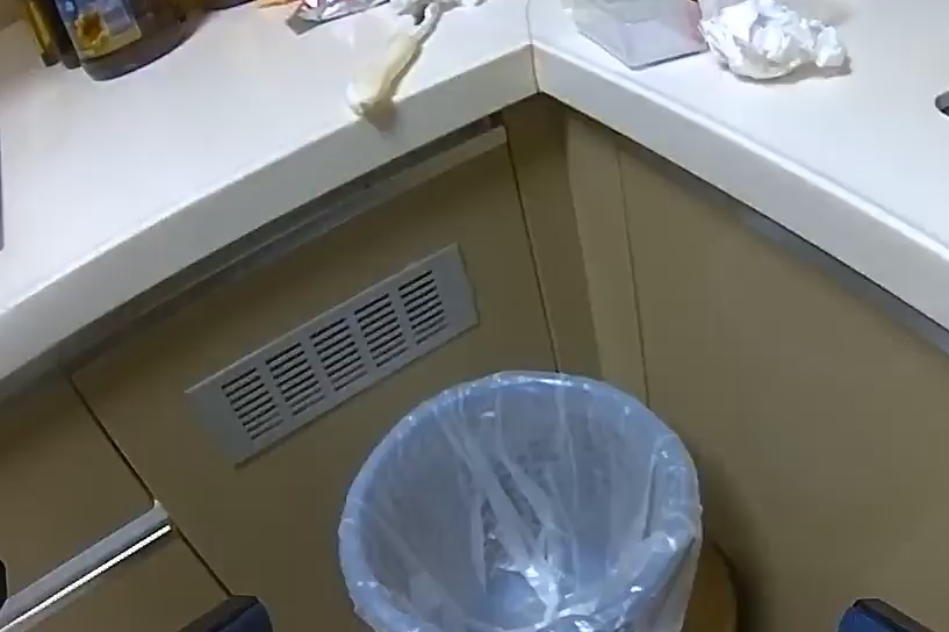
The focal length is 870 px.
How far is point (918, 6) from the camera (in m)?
0.528
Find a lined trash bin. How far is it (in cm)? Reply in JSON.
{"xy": [522, 524], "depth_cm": 74.5}
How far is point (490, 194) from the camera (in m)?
0.632
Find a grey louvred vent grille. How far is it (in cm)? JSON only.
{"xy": [296, 376], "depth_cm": 62.3}
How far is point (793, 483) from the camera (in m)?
0.606
